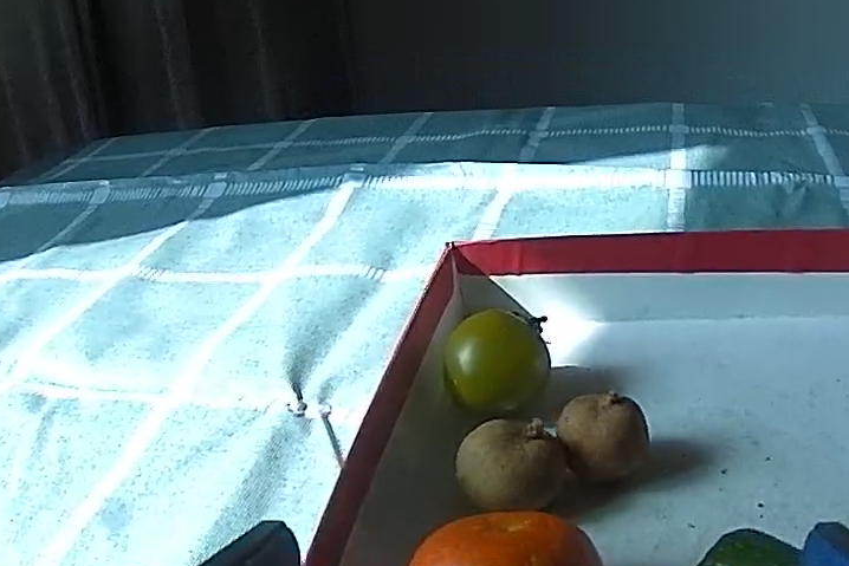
Should the round brown fruit near 606,430 go left or right if it is to be horizontally centred in this photo? Return JSON.

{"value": "left"}

Is the round brown fruit near 606,430 thinner than 4.5 cm in width? Return JSON.

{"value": true}

If the green fruit near 493,351 had to go to where the round brown fruit near 606,430 is, what would the move be in the camera's left/right, up/down and forward/back directions? Use centimetres. Roughly is fine. Use signs: + is left and up and forward. Return JSON.

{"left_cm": -3, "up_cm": -2, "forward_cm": -3}

